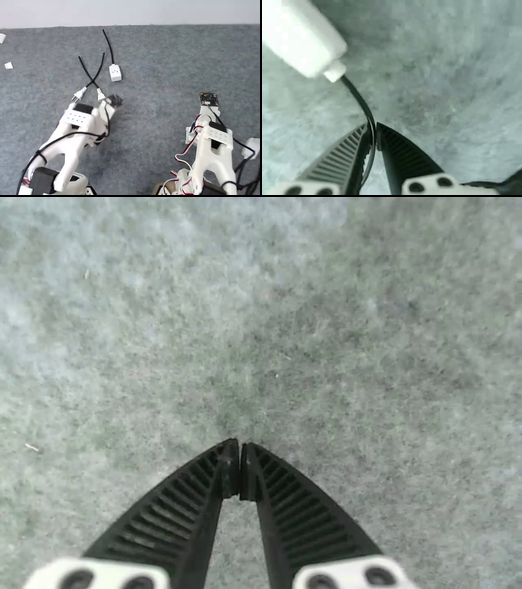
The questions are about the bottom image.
### Does the carpet @ 367,318 or point 482,553 sit farther from the camera?
[A] point 482,553
[B] the carpet @ 367,318
A

### Depth to point 423,435, please.
[A] 129 mm
[B] 187 mm
A

### Any idea how far the carpet @ 367,318 is from point 334,425?
[A] 124 mm
[B] 68 mm
[C] 37 mm
C

### Quick one: depth of point 311,435?
[A] 40 mm
[B] 228 mm
[C] 127 mm
[D] 71 mm
C

### what's the real distance point 280,442 to point 482,553
[A] 92 mm
[B] 58 mm
A

### What distance is point 280,442 from the camera at?
[A] 208 mm
[B] 128 mm
B

### Is point 334,425 out past 56 mm from the camera?
[A] No
[B] Yes
B

### How far away from the viewer does point 389,447 sit?
[A] 129 mm
[B] 392 mm
[C] 225 mm
A

